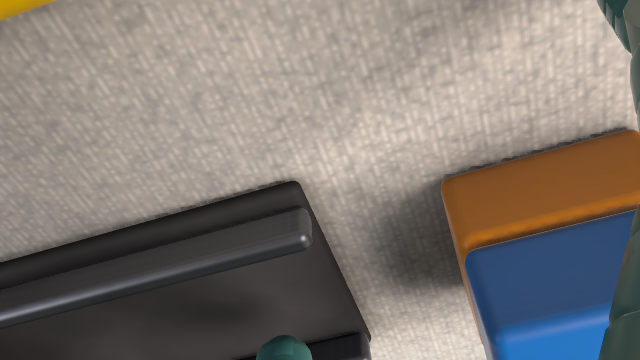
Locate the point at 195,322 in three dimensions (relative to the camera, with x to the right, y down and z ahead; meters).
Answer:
(-0.046, 0.053, 0.210)

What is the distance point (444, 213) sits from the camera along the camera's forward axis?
18.8cm

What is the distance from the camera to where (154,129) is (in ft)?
0.527

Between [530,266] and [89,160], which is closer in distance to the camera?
[530,266]

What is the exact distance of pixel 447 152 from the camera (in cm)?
17.1

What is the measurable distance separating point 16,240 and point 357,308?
0.120 metres

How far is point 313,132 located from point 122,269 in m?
0.074

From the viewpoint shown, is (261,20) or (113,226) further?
(113,226)

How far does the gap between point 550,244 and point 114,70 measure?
0.121 m

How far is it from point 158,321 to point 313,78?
0.370 feet

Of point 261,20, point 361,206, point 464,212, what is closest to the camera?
point 261,20

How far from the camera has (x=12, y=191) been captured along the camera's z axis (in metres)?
0.173

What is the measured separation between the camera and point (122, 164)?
0.168 metres

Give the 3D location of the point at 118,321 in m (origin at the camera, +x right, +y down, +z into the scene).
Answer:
(-0.073, 0.052, 0.208)

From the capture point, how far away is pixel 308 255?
189mm

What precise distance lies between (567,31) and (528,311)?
7.2 cm

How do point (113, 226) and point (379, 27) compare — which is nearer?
point (379, 27)

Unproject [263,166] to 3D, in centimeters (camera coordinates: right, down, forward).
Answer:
(-1.7, -0.4, 17.1)

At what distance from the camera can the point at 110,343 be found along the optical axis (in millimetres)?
216

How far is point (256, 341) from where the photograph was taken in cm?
22.0

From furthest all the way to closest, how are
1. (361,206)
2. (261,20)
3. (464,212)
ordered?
(361,206)
(464,212)
(261,20)

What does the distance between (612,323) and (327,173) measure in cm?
11.6

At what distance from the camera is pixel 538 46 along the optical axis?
0.150m
